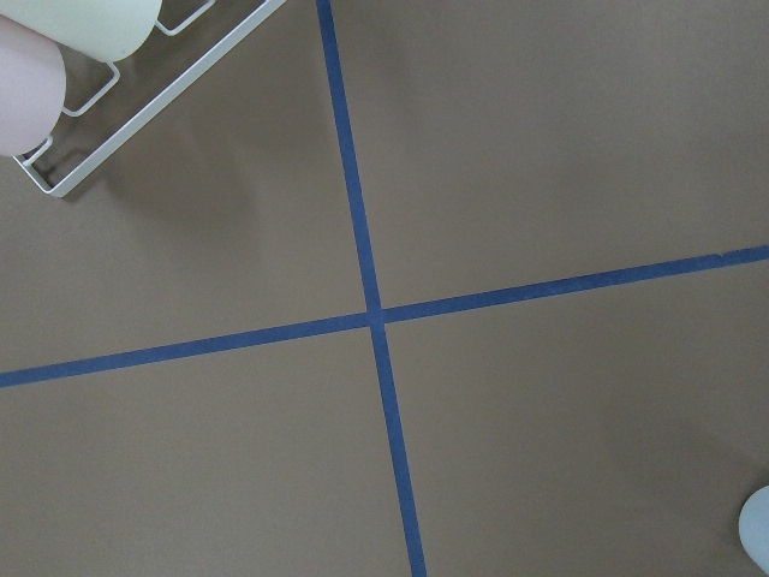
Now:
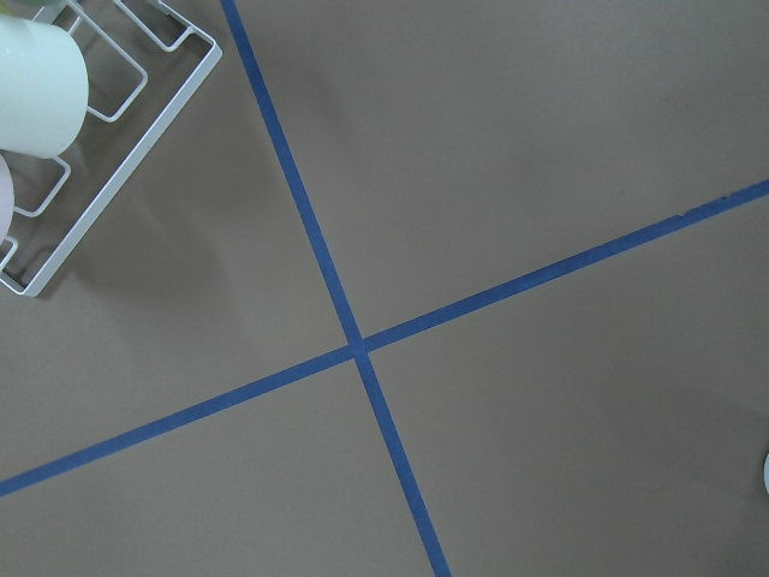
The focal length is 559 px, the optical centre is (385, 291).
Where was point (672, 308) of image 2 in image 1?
[690, 342]
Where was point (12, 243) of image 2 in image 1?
[47, 139]
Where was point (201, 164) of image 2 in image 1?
[254, 98]
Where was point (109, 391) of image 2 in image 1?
[120, 308]
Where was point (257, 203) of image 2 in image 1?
[304, 151]
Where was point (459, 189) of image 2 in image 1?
[509, 180]
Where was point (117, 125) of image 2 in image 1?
[175, 39]
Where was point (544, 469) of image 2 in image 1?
[532, 470]
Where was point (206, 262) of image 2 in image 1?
[240, 200]
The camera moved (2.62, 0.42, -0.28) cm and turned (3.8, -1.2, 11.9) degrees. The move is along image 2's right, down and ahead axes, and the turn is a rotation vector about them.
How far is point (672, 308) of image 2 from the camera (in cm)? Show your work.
Match in image 1: (690, 342)
Lens distortion: small
With the camera's turn undone = (690, 342) rotated by (-3.8, 1.2, -11.9) degrees = (715, 314)
Disparity in x = 715 - 672 = 43 px
Pixels from centre = 715 - 385 = 330 px
Depth = (focal length * move right - pixels from centre * move ahead) / disparity = (559 * 2.62 - 330 * (-0.28)) / 43 = (1464.58 - (-92.4)) / 43 = 1556.98 / 43 = 36.2 cm
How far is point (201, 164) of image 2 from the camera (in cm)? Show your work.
Match in image 1: (254, 98)
Lens distortion: small
With the camera's turn undone = (254, 98) rotated by (-3.8, 1.2, -11.9) degrees = (236, 168)
Disparity in x = 236 - 201 = 35 px
Pixels from centre = 236 - 385 = -149 px
Depth = (focal length * move right - pixels from centre * move ahead) / disparity = (559 * 2.62 - (-149) * (-0.28)) / 35 = (1464.58 - 41.72) / 35 = 1422.86 / 35 = 40.7 cm
